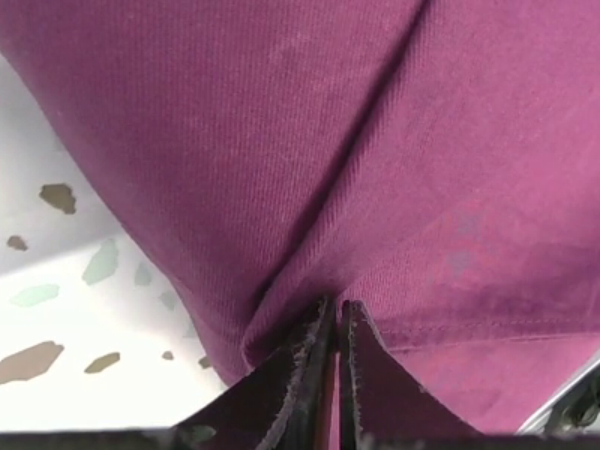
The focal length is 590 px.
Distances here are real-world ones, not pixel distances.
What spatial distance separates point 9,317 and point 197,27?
0.098 metres

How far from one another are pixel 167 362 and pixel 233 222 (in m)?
0.100

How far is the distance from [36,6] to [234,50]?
0.029 meters

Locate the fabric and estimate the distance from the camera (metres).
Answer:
(480, 69), 0.116 metres

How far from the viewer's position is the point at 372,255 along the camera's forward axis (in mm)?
143

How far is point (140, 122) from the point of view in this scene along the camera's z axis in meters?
0.099

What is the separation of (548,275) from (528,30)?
122 millimetres

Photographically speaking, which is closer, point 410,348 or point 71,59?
point 71,59

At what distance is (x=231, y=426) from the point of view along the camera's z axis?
7.7 centimetres

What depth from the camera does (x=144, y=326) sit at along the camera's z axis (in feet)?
0.593

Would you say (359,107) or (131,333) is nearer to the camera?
(359,107)

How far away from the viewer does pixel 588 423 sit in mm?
586

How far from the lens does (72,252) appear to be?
153mm

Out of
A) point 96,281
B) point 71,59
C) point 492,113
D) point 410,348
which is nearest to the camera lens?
point 71,59

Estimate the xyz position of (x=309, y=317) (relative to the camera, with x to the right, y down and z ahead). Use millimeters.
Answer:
(2, 20, 130)

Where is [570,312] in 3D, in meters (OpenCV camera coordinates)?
(0.107, 0.035, 0.221)

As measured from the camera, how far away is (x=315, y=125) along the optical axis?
10.7 centimetres

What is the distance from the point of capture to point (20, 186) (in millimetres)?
136
